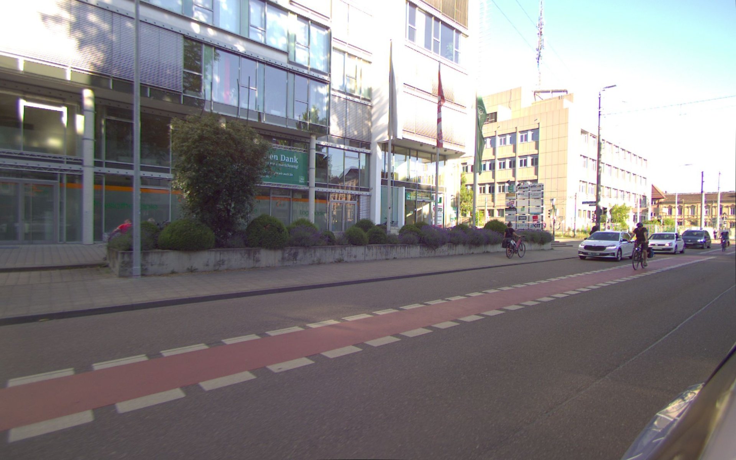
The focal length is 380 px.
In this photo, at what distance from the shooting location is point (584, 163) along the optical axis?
234 ft

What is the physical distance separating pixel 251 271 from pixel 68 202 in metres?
11.1

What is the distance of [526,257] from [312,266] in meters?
11.1

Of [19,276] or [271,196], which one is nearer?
[19,276]

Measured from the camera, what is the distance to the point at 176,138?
36.0 ft

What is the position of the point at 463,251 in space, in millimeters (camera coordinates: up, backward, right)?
(-1212, -18689, 4945)

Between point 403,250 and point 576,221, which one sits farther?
point 576,221

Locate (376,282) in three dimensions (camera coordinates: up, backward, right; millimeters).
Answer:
(-1519, -10593, 361)

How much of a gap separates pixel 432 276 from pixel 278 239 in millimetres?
5009

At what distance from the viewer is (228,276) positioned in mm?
10293

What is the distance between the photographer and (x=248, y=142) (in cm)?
1176

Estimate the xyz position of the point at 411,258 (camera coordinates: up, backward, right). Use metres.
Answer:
(-1.30, -15.80, 1.99)

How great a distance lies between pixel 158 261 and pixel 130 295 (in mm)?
2449

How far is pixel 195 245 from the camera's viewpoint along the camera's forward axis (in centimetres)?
1051

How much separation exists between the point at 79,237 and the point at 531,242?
23.6 m

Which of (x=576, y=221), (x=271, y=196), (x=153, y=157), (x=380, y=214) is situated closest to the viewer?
(x=153, y=157)

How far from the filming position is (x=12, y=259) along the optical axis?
11102mm

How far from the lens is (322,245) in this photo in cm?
1349

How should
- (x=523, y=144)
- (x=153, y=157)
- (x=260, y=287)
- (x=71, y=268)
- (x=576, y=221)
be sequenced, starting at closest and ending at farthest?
1. (x=260, y=287)
2. (x=71, y=268)
3. (x=153, y=157)
4. (x=576, y=221)
5. (x=523, y=144)

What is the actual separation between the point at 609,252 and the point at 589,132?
66.1 metres

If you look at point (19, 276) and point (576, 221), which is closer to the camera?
point (19, 276)

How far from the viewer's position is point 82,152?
15.5m

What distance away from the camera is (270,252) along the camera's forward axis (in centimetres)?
1215
